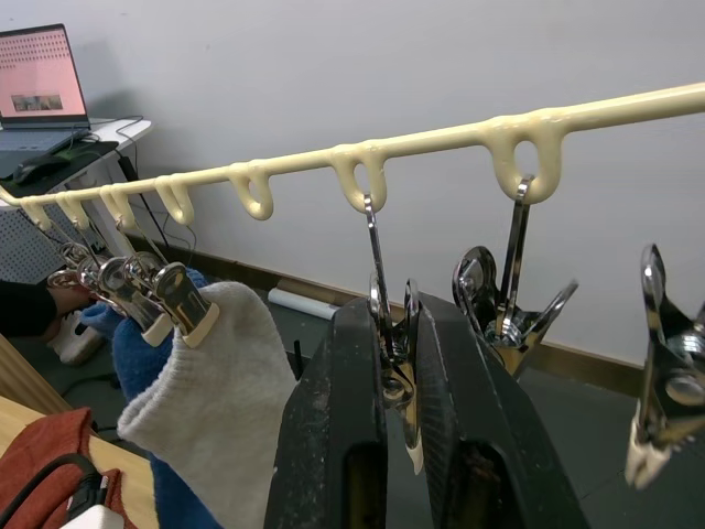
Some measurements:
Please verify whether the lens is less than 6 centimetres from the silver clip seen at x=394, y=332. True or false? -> False.
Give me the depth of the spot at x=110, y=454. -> Depth: 34.8 centimetres.
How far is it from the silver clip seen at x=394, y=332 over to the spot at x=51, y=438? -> Somewhere around 39.7 centimetres.
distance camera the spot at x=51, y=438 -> 36.1 centimetres or so.
